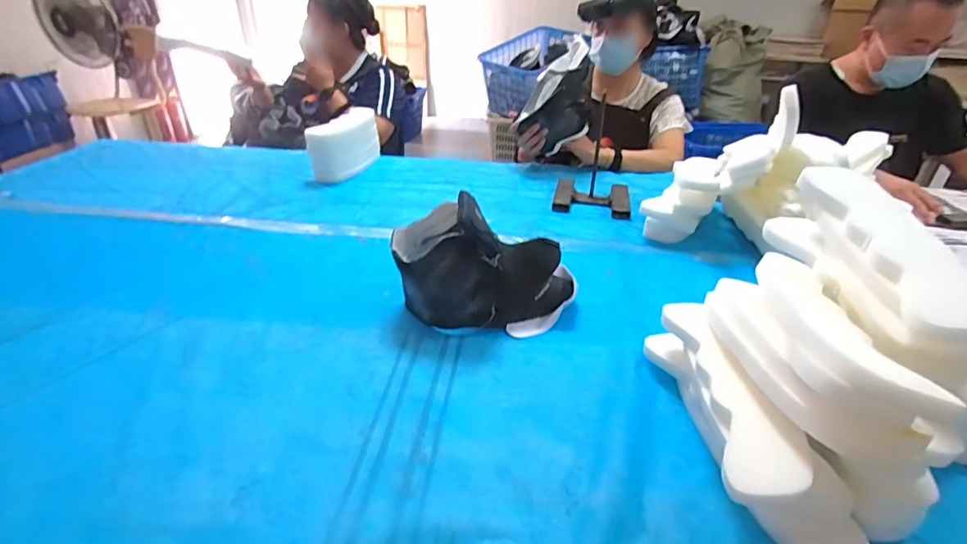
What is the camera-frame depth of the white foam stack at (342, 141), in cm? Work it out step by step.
Opposite edges: (307, 154), (378, 135)
Physical span parallel to the image plane: about 19.4 cm
Span in pixels = sqrt((378 - 307)^2 + (154 - 135)^2) = 73 px
Focal length: about 490 px
Distance from the camera = focal length * physical span / span in pixels = 490 * 19.4 / 73 = 130.2 cm
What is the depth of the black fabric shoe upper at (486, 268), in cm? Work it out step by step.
Opposite edges: (400, 275), (573, 276)
Physical span parallel to the image plane: about 25.2 cm
Span in pixels = sqrt((573 - 400)^2 + (276 - 275)^2) = 173 px
Distance from the camera = focal length * physical span / span in pixels = 490 * 25.2 / 173 = 71.4 cm
